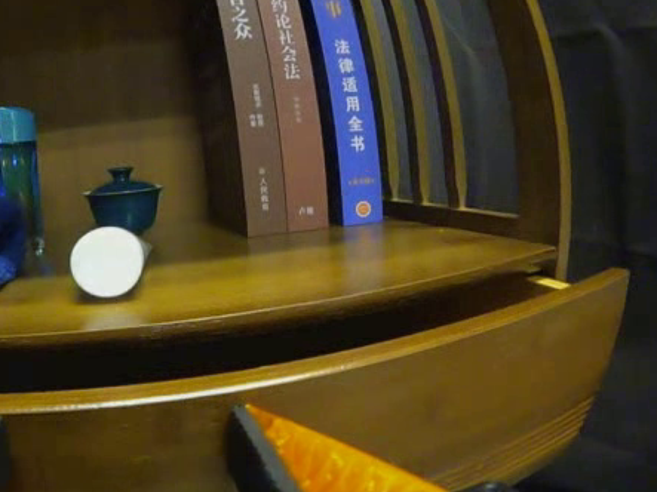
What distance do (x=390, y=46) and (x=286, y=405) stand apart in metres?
0.398

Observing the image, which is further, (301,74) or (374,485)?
(301,74)

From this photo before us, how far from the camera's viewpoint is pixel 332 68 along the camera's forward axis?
39.0 centimetres

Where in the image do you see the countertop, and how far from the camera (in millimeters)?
(312, 274), 269 millimeters

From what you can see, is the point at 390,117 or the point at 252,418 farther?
the point at 390,117

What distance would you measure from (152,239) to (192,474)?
29.0 centimetres

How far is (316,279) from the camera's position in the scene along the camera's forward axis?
0.258 m

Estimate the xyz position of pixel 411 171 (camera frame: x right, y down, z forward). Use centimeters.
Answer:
(7.6, -7.1, 42.0)

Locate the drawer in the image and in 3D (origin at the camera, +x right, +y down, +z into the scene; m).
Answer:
[119, 415], at (-0.059, 0.061, 0.131)

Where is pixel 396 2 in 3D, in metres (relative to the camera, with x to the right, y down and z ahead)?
(0.083, -0.234, 0.379)

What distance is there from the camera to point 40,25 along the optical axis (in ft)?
1.368

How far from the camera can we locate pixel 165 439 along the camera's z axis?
0.139 meters

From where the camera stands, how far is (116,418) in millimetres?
131

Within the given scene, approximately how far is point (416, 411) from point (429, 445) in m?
0.025

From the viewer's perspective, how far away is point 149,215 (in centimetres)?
40.9

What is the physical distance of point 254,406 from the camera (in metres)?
0.149

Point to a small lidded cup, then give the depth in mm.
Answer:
(125,197), 381 mm

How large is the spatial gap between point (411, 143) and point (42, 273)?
1.045 ft

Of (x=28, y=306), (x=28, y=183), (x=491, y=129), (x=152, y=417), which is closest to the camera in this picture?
(x=152, y=417)

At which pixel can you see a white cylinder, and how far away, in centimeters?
[109,261], 21.6 centimeters

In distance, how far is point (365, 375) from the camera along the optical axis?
0.547ft
